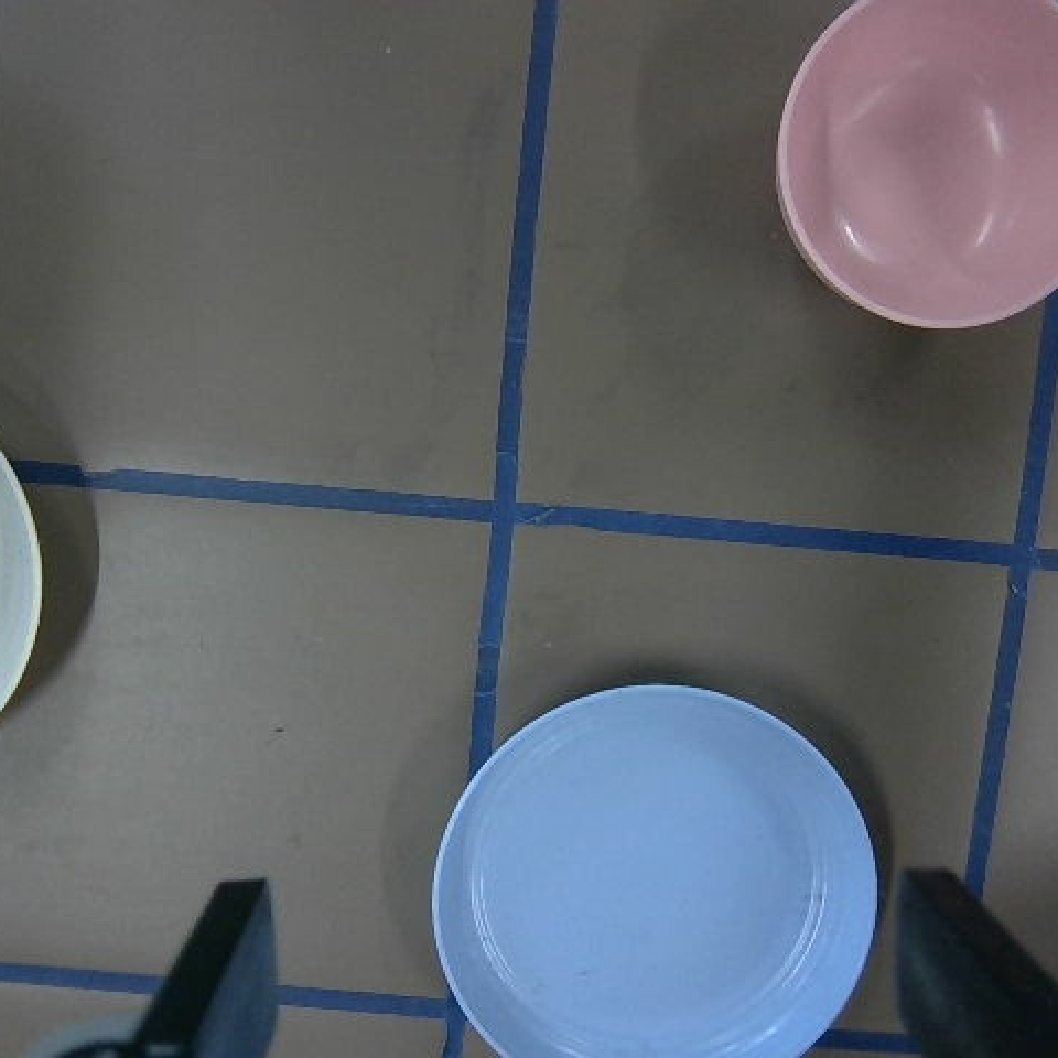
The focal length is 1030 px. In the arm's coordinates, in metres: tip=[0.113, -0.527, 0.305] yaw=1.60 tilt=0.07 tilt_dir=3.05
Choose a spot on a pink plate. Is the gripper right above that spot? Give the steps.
Pink plate: pixel (951, 142)
Where the gripper would land: (526, 627)
Gap right in the picture ≈ 0.187 m
Gap up in the picture ≈ 0.210 m
Picture right, in the arm's axes = (cos(yaw), sin(yaw)) = (cos(1.60), sin(1.60)) = (-0.029, 1.000)
Picture up, in the arm's axes = (-sin(yaw), cos(yaw)) = (-1.000, -0.029)
Move = gap right × picture right + gap up × picture up = 0.187 × (-0.029, 1.000) + 0.210 × (-1.000, -0.029) = (-0.215, 0.181) m
New position = tip + move = (0.113, -0.527) + (-0.215, 0.181) = (-0.102, -0.346) m
Length of the move = √((-0.215)² + 0.181²) = 0.281 m
Lined up (within 0.02 m)? 0.281 ≥ 0.02, so no
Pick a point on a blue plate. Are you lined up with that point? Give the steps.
Blue plate: pixel (657, 869)
Where the gripper would land: (526, 627)
Gap right in the picture ≈ 0.061 m
Gap up in the picture ≈ -0.116 m
Picture right, in the arm's axes = (cos(yaw), sin(yaw)) = (cos(1.60), sin(1.60)) = (-0.029, 1.000)
Picture up, in the arm's axes = (-sin(yaw), cos(yaw)) = (-1.000, -0.029)
Move = gap right × picture right + gap up × picture up = 0.061 × (-0.029, 1.000) + (-0.116) × (-1.000, -0.029) = (0.114, 0.064) m
New position = tip + move = (0.113, -0.527) + (0.114, 0.064) = (0.227, -0.463) m
Length of the move = √(0.114² + 0.064²) = 0.131 m
Lined up (within 0.02 m)? 0.131 ≥ 0.02, so no
